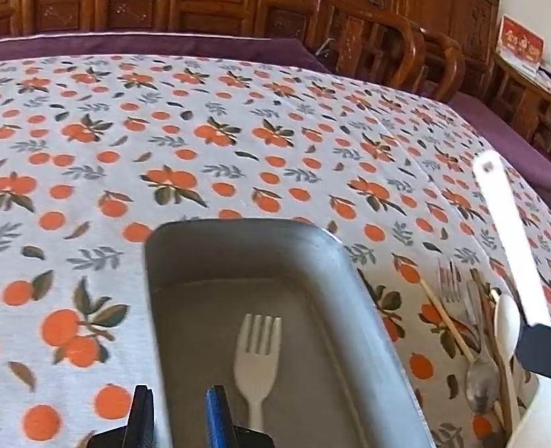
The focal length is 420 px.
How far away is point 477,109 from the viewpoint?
4.397 feet

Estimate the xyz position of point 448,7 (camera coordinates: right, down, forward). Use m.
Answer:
(0.709, -0.851, 1.368)

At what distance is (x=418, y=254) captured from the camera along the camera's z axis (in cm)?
37.2

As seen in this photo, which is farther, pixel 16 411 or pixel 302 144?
pixel 302 144

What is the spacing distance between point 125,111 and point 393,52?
72.8cm

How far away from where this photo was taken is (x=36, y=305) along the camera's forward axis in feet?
0.732

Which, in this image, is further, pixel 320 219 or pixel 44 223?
pixel 320 219

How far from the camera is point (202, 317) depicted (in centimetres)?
24.9

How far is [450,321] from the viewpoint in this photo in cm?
31.1

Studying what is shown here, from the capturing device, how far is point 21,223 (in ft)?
0.893

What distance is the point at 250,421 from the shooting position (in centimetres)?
20.4

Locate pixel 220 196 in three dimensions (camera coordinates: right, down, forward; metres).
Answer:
(-0.046, -0.024, 0.354)

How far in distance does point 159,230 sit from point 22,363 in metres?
0.110

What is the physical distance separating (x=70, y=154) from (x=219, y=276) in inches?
7.97

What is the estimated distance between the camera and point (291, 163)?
0.430m

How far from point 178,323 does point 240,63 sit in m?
0.530

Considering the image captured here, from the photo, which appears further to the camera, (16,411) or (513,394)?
(513,394)

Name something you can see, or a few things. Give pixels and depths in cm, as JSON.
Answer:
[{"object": "cream plastic fork", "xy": [254, 359], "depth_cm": 22.4}, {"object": "grey metal tray", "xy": [377, 336], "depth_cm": 21.7}]
